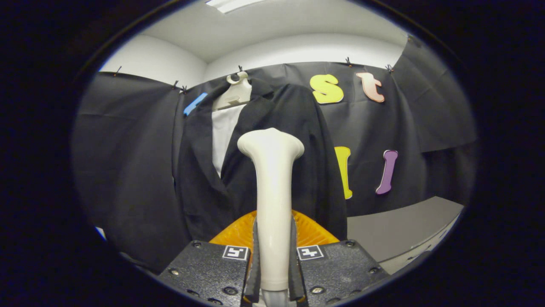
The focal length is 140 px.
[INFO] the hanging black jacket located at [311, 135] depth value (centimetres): 28
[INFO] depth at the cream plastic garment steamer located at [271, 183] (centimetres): 12
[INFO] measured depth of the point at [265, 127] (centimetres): 27
